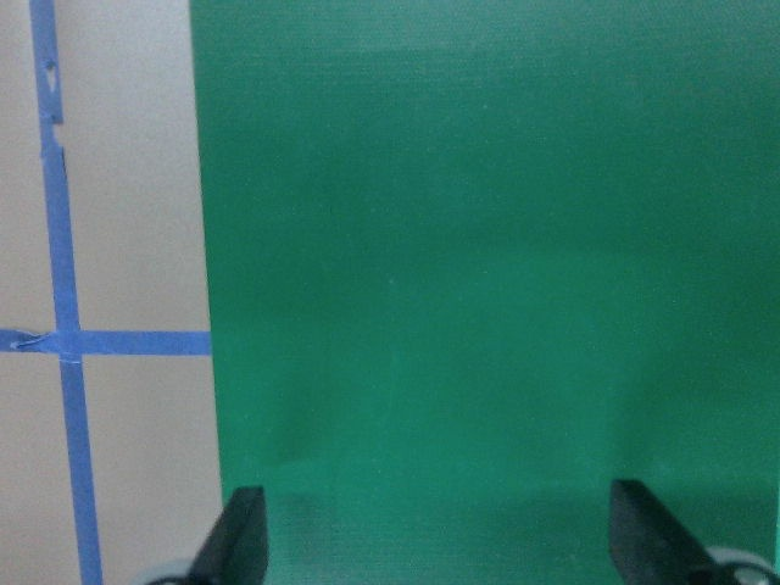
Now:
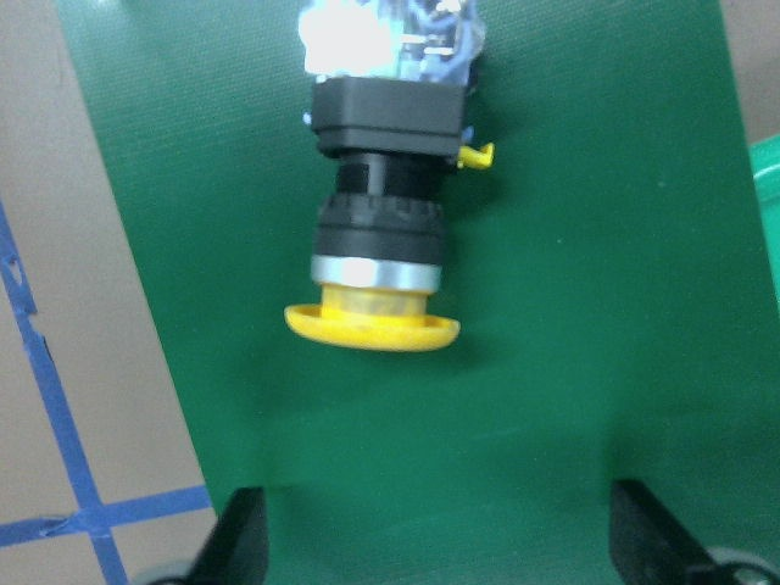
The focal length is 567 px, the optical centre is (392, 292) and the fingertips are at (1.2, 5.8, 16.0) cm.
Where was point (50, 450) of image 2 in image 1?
[42, 263]
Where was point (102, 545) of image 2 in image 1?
[70, 371]
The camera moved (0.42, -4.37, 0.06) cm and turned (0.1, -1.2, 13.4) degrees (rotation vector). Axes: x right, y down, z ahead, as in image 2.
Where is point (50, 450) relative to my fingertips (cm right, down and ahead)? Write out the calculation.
Match in image 1: (42, 263)
Lens distortion: small
Corrected for the turn = (42, 263) rotated by (-0.1, 1.2, -13.4) degrees = (61, 344)
Parallax in y = 344 − 450 = -106 px
Pixels from centre = 344 − 292 = 52 px
Depth = (focal length × move down − pixels from centre × move ahead) / parallax = (567 × (-4.37) − 52 × 0.06) / (-106) = (-2477.79 − 3.12) / (-106) = -2480.91 / (-106) = 23.4 cm
Right of the camera = (x − centre x) × depth / focal length = (50 − 392) × 23.4 / 567 = -14.1 cm
Down from the camera = (y − centre y) × depth / focal length = (450 − 292) × 23.4 / 567 = 6.5 cm
Offset = (right, down, depth) − fingertips = (-14.1, 6.5, 23.4) − (1.2, 5.8, 16.0) = (-15.3, 0.7, 7.4) cm
Would closing now pinch that exact spot? no
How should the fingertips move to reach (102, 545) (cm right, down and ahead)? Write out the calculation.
Match in image 1: (70, 371)
Lens distortion: small
Corrected for the turn = (70, 371) rotated by (-0.1, 1.2, -13.4) degrees = (112, 441)
Parallax in y = 441 − 545 = -104 px
Pixels from centre = 441 − 292 = 149 px
Depth = (focal length × move down − pixels from centre × move ahead) / parallax = (567 × (-4.37) − 149 × 0.06) / (-104) = (-2477.79 − 8.94) / (-104) = -2486.73 / (-104) = 23.9 cm
Right of the camera = (x − centre x) × depth / focal length = (102 − 392) × 23.9 / 567 = -12.2 cm
Down from the camera = (y − centre y) × depth / focal length = (545 − 292) × 23.9 / 567 = 10.7 cm
Offset = (right, down, depth) − fingertips = (-12.2, 10.7, 23.9) − (1.2, 5.8, 16.0) = (-13.4, 4.9, 7.9) cm
Would closing now pinch that exact spot? no
